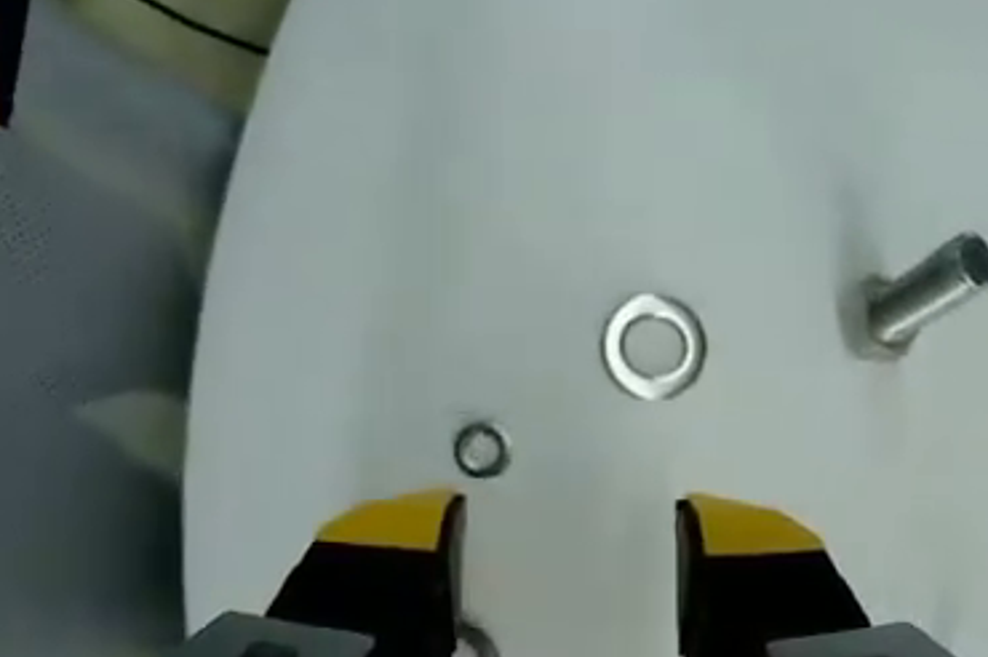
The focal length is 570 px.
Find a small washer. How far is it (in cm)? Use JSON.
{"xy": [647, 308], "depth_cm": 19.1}
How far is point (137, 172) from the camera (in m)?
0.187
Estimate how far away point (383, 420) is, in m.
0.179
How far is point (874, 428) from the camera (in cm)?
17.2
